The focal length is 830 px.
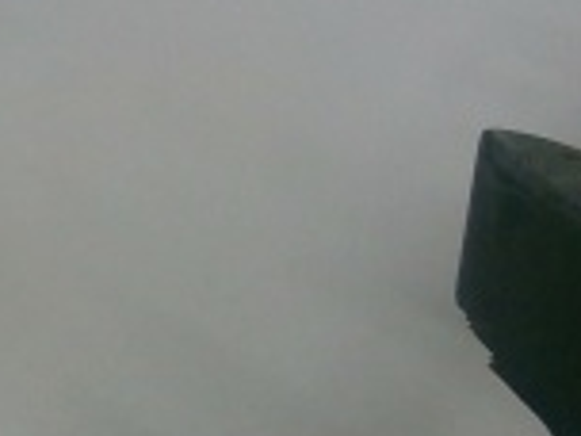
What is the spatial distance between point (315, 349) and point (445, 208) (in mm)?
52

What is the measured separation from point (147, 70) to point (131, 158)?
3.3 centimetres

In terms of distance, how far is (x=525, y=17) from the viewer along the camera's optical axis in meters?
0.259

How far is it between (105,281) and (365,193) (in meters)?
0.069

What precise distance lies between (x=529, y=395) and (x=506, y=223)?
0.061 feet

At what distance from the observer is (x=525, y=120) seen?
23.4 centimetres

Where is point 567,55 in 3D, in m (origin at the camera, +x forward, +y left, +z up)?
(0.250, -0.076, 0.046)

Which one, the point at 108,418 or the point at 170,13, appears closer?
the point at 108,418

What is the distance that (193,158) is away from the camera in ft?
0.713

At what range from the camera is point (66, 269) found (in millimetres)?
194

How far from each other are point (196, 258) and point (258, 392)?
3.7 cm

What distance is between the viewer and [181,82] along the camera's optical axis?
0.765 ft

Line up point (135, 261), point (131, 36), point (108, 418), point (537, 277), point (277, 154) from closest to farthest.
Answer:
point (537, 277), point (108, 418), point (135, 261), point (277, 154), point (131, 36)

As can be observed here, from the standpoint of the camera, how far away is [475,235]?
0.102 metres

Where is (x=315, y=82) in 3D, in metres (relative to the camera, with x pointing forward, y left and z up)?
(0.237, -0.006, 0.038)

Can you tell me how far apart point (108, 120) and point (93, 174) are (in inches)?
0.74

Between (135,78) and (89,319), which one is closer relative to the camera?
(89,319)

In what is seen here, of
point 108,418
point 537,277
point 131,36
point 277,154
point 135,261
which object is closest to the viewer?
point 537,277

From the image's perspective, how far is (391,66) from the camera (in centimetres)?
24.2

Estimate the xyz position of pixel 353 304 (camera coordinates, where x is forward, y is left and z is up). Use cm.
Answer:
(19.6, -1.3, -2.0)

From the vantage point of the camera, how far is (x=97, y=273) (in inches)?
7.66

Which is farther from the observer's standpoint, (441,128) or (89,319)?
(441,128)

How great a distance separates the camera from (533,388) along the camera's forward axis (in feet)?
0.311
